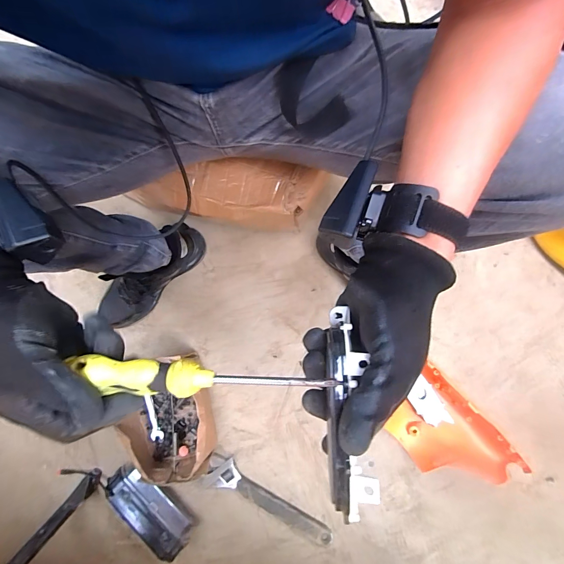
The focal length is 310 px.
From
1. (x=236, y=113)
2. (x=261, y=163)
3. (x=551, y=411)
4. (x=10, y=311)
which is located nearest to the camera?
(x=10, y=311)

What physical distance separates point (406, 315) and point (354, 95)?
25.8 centimetres

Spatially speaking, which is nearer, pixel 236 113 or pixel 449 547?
pixel 236 113

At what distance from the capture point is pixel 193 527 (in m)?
0.607

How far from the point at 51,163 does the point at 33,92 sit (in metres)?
0.067

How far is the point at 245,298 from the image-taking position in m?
0.686

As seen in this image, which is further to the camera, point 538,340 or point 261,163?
point 538,340

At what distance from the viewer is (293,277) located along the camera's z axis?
2.271ft

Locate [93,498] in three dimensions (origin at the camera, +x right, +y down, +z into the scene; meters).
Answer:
(-0.381, 0.439, 0.630)

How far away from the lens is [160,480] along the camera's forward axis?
556 millimetres

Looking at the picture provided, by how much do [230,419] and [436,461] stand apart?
1.330 feet

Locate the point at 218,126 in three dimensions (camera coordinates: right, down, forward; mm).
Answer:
(-74, -182, 365)

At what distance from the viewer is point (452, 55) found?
8.79 inches

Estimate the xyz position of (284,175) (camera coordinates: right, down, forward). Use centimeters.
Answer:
(0.4, -17.4, 50.8)

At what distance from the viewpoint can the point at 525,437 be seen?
0.634 metres

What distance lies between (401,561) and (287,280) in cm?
59.1

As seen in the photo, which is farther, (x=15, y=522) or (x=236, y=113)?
(x=15, y=522)

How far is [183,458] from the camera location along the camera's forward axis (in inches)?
24.58

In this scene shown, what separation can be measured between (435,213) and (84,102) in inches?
14.27

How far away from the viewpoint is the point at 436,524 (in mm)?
615

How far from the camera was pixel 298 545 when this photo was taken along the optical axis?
60.9 centimetres

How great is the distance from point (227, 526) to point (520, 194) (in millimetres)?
730

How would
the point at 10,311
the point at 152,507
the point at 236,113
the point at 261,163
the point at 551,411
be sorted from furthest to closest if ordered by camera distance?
the point at 551,411, the point at 152,507, the point at 261,163, the point at 236,113, the point at 10,311
